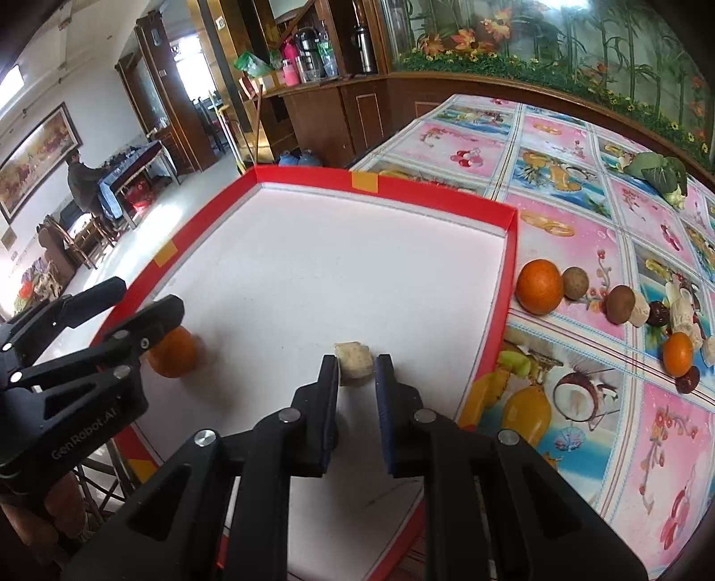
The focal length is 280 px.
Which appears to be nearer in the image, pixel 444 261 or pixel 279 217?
pixel 444 261

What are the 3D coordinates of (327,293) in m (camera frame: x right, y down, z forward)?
(-0.017, -0.001, 0.172)

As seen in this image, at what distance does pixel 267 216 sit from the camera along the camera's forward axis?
0.779 feet

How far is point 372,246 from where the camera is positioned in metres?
0.19

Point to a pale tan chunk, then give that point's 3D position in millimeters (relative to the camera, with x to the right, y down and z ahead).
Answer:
(354, 362), at (0, 32, 129)

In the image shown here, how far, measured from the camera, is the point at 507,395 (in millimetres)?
121

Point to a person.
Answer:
[81,183]

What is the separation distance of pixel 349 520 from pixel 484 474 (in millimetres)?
73

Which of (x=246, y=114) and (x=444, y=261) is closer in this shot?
(x=444, y=261)

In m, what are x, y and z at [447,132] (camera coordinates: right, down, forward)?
(0.131, -0.229, 0.323)

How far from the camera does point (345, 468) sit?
0.362ft

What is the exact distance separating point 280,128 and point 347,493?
2141 millimetres

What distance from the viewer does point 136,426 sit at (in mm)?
129

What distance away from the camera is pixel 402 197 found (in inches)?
8.09

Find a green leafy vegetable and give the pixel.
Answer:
(657,172)

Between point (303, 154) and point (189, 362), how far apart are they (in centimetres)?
149.9

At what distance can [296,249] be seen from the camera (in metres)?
0.20

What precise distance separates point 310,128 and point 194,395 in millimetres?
1578

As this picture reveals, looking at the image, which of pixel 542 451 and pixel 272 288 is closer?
pixel 542 451

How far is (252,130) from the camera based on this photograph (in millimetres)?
1640
